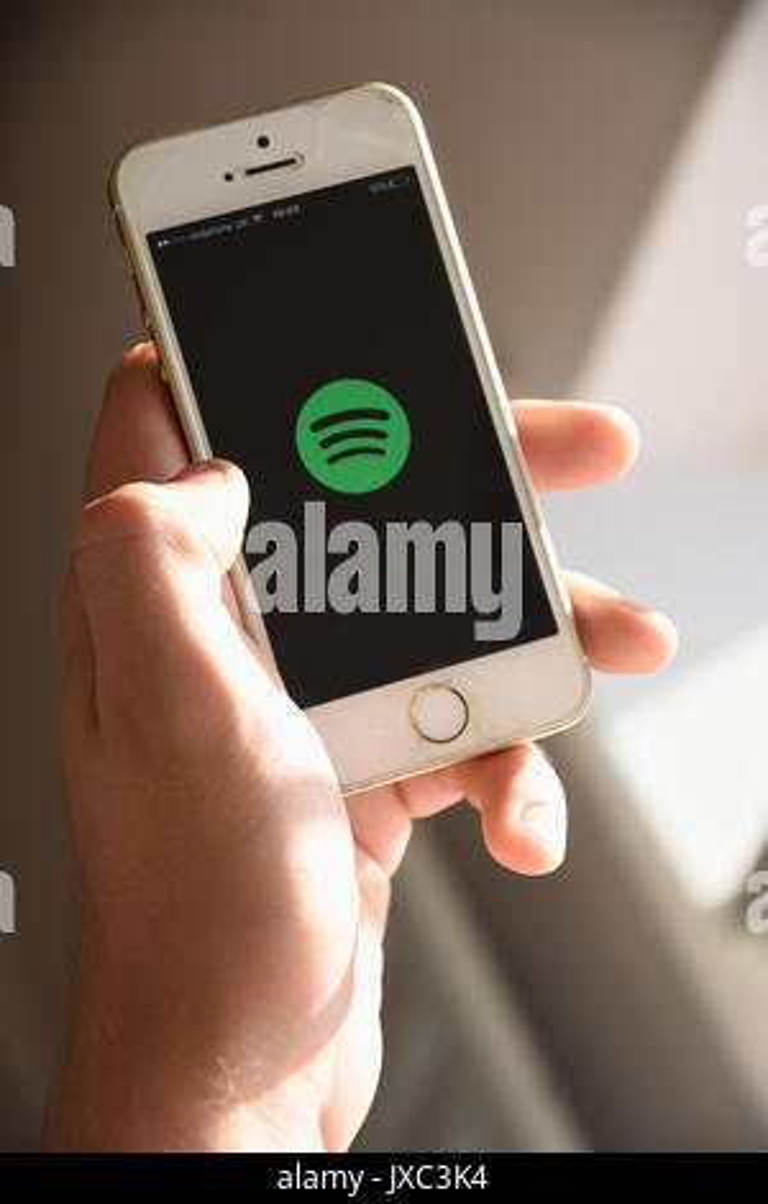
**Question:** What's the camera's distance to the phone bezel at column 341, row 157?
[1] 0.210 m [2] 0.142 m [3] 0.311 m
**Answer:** [3]

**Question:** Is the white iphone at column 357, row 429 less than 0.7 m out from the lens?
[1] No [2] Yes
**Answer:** [2]

